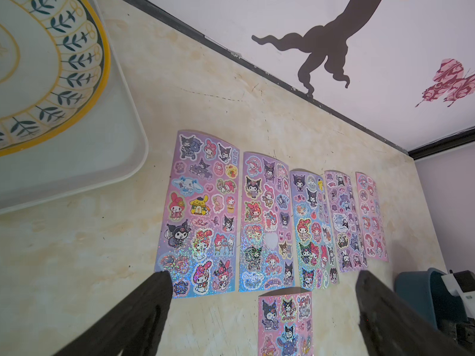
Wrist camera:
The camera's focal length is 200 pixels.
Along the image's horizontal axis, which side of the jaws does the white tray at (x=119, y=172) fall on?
Left.
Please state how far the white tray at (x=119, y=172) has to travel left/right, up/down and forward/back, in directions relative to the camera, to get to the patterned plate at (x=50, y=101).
0.044 metres left, 0.057 metres up and 0.023 metres back.
